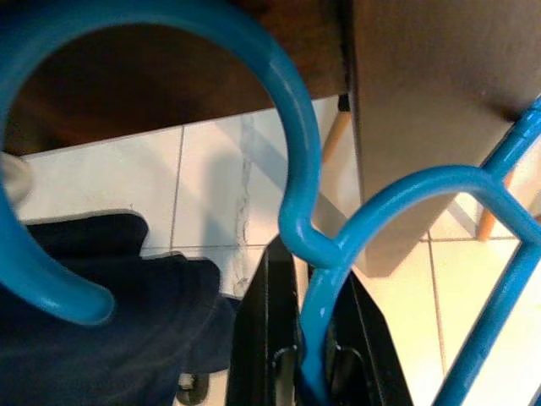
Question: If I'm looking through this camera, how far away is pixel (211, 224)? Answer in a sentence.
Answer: Its depth is about 790 millimeters.

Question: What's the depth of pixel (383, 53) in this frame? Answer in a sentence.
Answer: Its depth is about 72 millimeters.

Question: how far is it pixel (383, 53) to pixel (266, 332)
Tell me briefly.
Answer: Approximately 63 millimeters.

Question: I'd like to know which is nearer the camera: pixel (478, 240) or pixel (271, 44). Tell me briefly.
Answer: Pixel (271, 44).

